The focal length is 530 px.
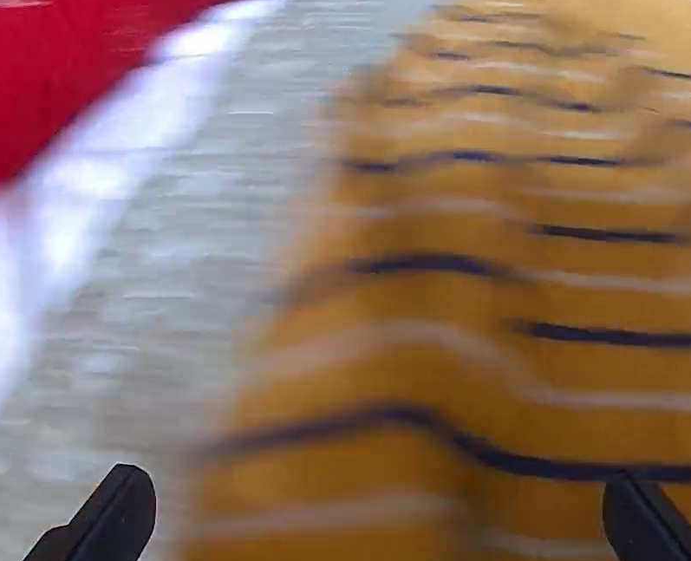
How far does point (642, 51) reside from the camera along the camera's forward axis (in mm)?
210

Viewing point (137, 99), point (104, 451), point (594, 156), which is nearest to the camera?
point (104, 451)

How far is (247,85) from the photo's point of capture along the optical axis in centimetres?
27.5

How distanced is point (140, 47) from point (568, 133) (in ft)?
0.98

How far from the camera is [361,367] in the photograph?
0.15 meters

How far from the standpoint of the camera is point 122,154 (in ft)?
0.90

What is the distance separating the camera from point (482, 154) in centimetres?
18.8

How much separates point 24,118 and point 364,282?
0.843 feet

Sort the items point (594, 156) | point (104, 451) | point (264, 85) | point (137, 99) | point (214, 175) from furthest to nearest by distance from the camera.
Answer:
point (137, 99)
point (264, 85)
point (214, 175)
point (594, 156)
point (104, 451)

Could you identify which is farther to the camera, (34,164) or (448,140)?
(34,164)

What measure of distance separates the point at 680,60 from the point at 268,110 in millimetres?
205

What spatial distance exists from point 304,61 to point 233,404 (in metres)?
0.20

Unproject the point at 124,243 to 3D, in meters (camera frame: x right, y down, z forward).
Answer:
(-0.098, -0.017, 0.222)

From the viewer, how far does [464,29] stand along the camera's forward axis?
24.6 cm

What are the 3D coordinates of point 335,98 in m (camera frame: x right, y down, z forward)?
(-0.006, -0.088, 0.247)

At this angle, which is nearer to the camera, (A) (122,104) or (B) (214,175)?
(B) (214,175)

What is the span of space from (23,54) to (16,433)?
226mm

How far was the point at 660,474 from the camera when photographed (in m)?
0.11

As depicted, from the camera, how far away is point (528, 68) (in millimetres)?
213

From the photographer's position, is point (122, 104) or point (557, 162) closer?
point (557, 162)

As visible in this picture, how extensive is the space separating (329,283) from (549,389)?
77 millimetres

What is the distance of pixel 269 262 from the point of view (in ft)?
0.63

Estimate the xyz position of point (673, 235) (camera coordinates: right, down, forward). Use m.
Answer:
(0.105, -0.016, 0.148)
